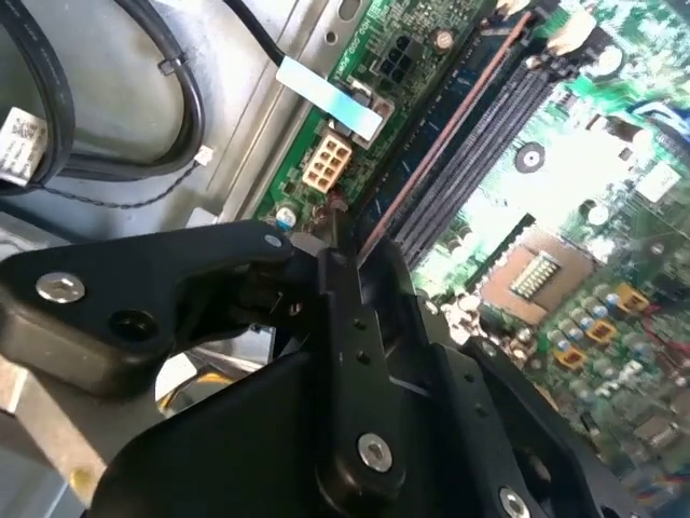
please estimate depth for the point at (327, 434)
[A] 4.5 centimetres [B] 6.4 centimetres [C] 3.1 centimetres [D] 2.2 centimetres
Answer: B
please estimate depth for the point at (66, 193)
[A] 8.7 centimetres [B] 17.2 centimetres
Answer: B
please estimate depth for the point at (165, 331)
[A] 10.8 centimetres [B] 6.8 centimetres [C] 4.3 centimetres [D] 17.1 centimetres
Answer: B
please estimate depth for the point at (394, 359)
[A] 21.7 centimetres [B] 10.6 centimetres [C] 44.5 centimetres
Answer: B
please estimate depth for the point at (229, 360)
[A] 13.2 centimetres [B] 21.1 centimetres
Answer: B
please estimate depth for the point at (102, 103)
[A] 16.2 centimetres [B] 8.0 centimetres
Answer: A
